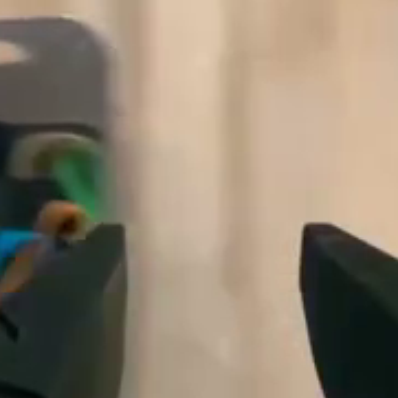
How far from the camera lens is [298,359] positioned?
0.305 m

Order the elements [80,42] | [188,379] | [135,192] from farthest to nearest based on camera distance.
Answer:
[135,192], [188,379], [80,42]

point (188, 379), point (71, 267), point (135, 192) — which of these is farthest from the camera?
point (135, 192)

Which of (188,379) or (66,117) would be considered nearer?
(188,379)

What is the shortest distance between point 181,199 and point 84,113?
0.059 m

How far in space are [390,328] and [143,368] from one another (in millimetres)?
237

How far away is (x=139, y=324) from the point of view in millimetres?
310

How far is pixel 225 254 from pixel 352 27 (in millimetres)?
130

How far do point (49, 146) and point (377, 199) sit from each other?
14.9cm

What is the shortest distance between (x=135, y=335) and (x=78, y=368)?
24.3 centimetres

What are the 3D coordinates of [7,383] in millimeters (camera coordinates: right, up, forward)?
(-16, -16, 61)

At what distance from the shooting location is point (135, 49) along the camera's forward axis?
0.352 m

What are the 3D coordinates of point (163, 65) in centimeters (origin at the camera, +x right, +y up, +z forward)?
(-1.8, 6.7, 34.9)

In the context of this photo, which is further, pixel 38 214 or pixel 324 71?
pixel 324 71

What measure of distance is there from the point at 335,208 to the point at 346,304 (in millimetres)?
237

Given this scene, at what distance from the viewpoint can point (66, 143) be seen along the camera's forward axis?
320 mm

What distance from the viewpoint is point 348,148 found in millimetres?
332

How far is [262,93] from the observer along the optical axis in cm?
34.2

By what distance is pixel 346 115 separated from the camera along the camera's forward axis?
0.337 meters

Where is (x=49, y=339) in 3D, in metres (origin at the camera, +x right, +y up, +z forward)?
(-0.014, -0.013, 0.069)

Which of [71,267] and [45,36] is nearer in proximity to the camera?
[71,267]

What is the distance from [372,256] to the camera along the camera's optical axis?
0.095 metres

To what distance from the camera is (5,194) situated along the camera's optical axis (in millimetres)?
293
